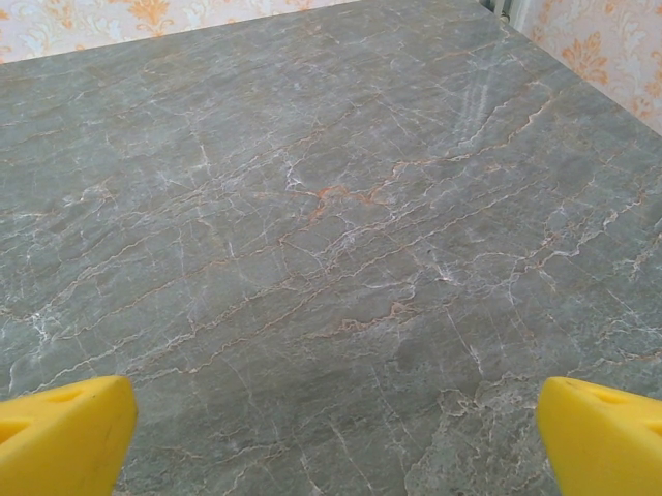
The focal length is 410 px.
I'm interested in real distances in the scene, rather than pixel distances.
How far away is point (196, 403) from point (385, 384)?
0.244ft

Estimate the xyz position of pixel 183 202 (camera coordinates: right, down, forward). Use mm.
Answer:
(-87, -24, 231)

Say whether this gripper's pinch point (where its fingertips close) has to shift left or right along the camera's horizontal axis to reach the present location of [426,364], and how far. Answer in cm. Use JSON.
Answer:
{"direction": "right", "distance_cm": 3.6}

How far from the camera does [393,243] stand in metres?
0.202

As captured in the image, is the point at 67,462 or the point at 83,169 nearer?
the point at 67,462

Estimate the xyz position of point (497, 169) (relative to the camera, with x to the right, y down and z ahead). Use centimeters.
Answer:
(9.3, -4.3, 23.2)

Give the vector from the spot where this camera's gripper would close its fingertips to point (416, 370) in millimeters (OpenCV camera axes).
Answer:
(32, 15, 67)

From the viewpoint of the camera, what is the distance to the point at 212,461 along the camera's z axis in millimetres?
143

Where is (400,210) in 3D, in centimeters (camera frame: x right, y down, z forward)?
(3.5, -1.8, 21.6)

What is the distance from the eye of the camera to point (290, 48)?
0.347 meters

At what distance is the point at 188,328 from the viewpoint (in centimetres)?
17.8

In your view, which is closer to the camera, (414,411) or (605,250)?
(414,411)

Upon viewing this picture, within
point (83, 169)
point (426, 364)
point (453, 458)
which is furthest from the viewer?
point (83, 169)

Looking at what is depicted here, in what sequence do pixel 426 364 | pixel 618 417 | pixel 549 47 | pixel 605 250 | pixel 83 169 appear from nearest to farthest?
1. pixel 618 417
2. pixel 426 364
3. pixel 605 250
4. pixel 83 169
5. pixel 549 47

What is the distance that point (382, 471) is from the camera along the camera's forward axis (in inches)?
5.45

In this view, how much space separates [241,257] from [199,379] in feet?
0.206

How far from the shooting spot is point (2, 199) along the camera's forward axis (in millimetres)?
241

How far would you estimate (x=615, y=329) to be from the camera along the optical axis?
0.166 m

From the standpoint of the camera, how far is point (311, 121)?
0.900ft

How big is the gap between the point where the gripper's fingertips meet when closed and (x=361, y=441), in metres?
0.063

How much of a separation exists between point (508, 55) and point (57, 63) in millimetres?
387

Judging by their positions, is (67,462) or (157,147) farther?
(157,147)

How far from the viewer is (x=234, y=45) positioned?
35.6 centimetres

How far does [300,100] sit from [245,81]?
0.056m

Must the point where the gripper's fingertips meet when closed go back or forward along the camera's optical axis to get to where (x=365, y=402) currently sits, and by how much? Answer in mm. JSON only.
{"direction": "forward", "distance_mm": 60}

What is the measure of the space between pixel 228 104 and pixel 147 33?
0.163 meters

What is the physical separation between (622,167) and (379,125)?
0.472ft
